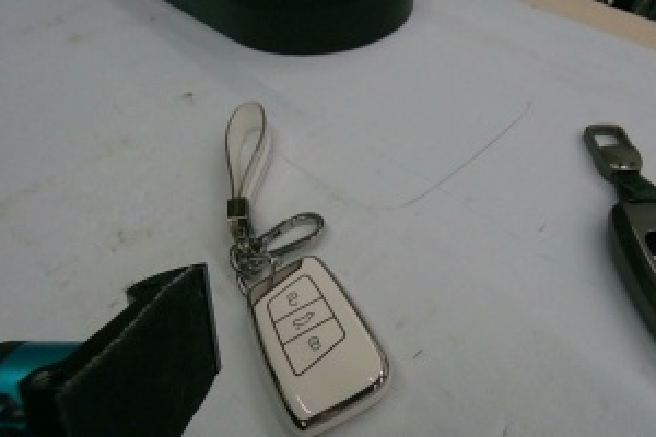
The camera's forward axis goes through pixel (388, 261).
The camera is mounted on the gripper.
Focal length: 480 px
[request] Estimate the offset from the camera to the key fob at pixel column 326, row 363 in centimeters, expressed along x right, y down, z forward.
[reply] [-2.2, 3.6, 16.6]
